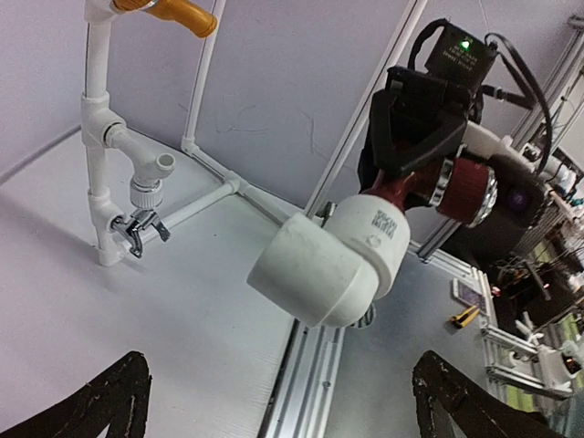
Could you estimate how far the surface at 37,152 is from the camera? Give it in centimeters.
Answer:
Its depth is about 60.1 centimeters.
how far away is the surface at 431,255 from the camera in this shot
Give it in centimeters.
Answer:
Maybe 79.3 centimeters.
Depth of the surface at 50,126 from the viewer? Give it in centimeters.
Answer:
The surface at 50,126 sits about 63.5 centimeters away.
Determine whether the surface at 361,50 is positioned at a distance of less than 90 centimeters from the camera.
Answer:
Yes.
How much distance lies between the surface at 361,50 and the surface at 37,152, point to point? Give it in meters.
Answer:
Looks like 0.796 meters.
